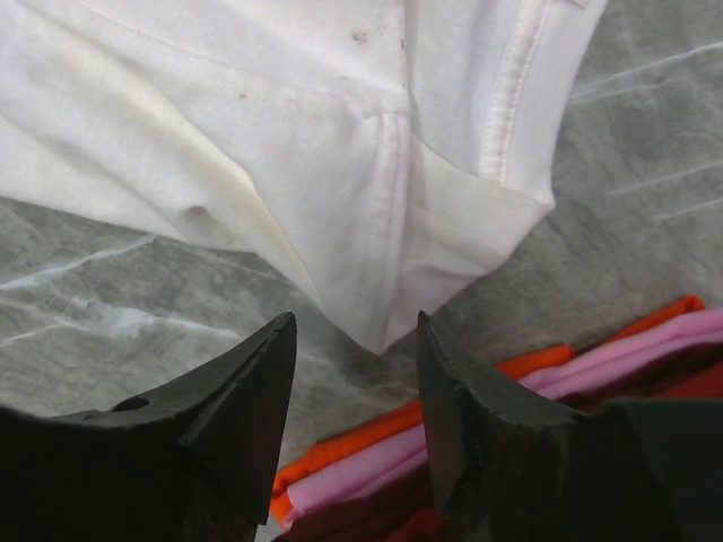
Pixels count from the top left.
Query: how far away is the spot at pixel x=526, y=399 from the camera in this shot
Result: 79 millimeters.
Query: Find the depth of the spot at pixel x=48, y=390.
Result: 172 millimeters.
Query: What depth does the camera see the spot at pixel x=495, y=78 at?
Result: 147 millimeters.
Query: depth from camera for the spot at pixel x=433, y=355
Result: 105 millimeters.
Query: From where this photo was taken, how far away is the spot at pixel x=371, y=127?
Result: 137 millimeters.
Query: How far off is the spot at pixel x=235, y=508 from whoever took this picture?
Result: 85 millimeters.
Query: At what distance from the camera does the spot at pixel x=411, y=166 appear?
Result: 151 millimeters.
